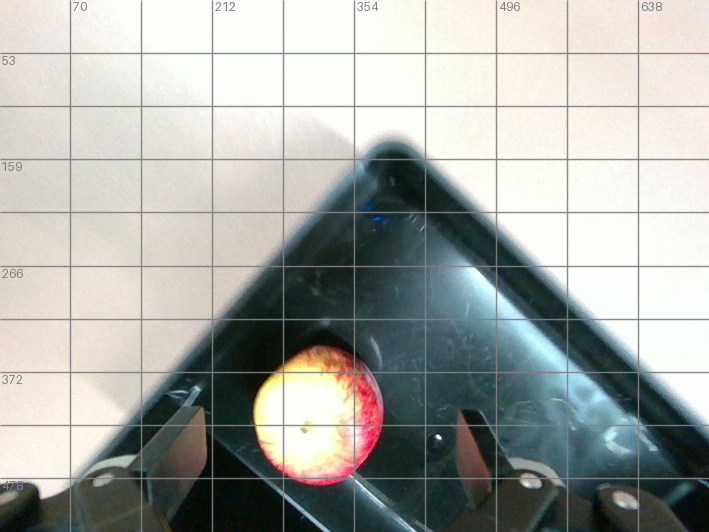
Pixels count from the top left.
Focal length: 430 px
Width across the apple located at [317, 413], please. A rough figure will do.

7 cm.

